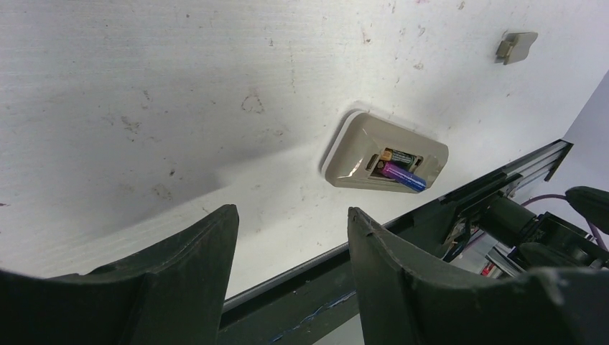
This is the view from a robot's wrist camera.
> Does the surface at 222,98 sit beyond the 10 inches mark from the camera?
No
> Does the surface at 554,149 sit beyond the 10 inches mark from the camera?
Yes
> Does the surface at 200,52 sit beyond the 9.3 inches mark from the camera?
No
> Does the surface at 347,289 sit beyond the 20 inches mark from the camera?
No
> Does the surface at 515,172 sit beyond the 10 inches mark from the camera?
Yes
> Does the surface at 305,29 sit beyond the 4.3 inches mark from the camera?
Yes
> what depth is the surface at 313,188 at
About 8.3 inches
